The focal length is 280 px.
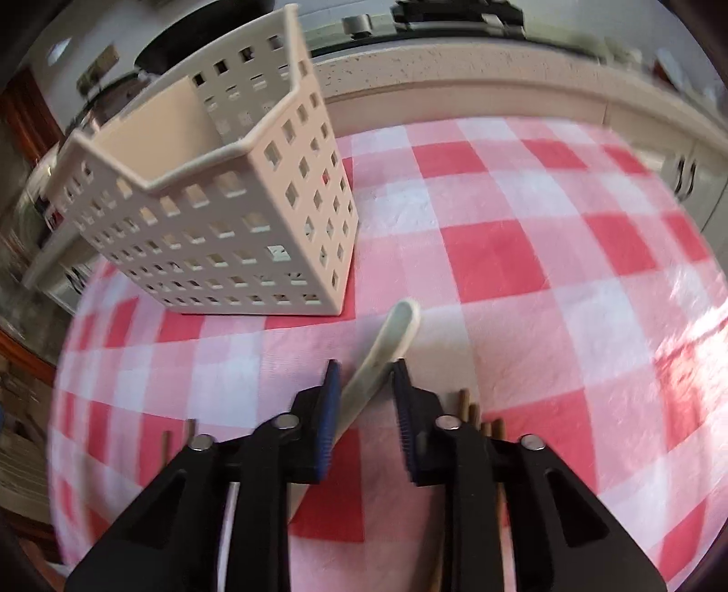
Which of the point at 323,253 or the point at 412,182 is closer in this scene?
the point at 323,253

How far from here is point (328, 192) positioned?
0.128 m

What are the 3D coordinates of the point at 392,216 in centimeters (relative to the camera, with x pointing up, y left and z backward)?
(5.8, -1.9, -18.6)

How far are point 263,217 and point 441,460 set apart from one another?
0.095 meters

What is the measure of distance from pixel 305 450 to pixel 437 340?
86mm

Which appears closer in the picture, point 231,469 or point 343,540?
point 231,469

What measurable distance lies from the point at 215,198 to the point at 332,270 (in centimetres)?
6.7

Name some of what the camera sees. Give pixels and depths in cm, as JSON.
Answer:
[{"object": "pale spoon", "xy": [386, 346], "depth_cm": 13.3}]

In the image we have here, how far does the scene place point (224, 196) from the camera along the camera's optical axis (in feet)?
0.265

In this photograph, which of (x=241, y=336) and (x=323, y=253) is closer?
(x=323, y=253)

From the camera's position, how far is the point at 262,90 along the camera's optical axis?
107 mm

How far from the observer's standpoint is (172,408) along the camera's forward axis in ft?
0.475

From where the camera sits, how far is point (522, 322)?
0.129 m

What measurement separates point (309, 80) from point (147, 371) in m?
0.221

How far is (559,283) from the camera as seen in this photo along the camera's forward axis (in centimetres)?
13.4

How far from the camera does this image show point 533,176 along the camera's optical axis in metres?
0.183

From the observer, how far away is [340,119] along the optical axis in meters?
0.252

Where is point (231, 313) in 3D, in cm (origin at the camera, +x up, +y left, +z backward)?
(-0.8, 8.6, -16.6)
